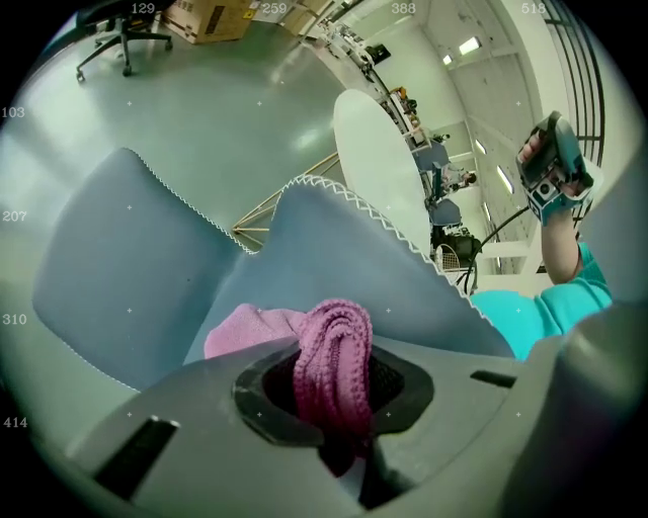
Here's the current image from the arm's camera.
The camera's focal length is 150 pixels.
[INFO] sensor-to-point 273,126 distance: 83 cm
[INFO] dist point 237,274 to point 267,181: 75 cm
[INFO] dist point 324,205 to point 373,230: 5 cm
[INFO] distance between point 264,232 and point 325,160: 53 cm
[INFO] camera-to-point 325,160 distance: 39 cm
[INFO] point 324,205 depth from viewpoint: 13 cm
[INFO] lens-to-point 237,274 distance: 26 cm
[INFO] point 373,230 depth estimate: 11 cm
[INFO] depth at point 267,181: 81 cm
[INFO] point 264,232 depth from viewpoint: 79 cm
